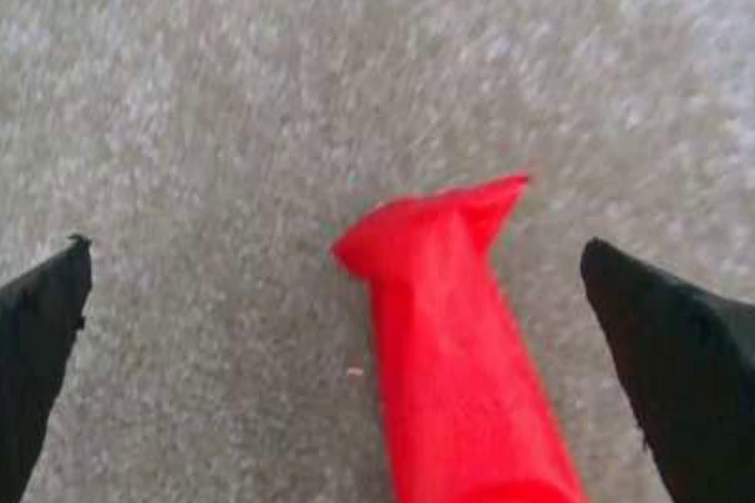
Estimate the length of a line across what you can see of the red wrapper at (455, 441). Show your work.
True span ≈ 4.0 cm
Edge pixels: (390, 456), (554, 419)
Span in pixels = √((554 − 390)² + (456 − 419)²) = 168 px
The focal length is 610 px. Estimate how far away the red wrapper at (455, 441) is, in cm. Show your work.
Depth = focal length × true span / span in pixels = 610 × 4.0 / 168 = 14.5 cm
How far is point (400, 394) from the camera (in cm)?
15.3
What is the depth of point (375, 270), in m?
0.161
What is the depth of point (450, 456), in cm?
14.7
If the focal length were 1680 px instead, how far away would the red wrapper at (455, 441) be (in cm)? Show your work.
Depth = focal length × true span / span in pixels = 1680 × 4.0 / 168 = 40.0 cm
